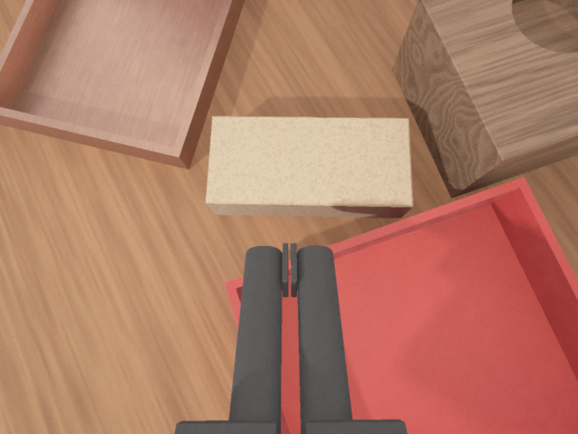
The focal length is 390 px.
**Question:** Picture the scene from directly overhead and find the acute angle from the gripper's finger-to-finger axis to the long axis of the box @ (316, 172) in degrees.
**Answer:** ~2 deg.

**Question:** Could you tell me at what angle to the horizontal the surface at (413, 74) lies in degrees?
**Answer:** ~90 deg.

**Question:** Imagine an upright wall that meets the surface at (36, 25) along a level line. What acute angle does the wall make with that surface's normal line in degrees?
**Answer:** ~90 deg.

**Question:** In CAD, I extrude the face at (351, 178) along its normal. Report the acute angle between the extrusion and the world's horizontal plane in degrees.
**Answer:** ~90 deg.

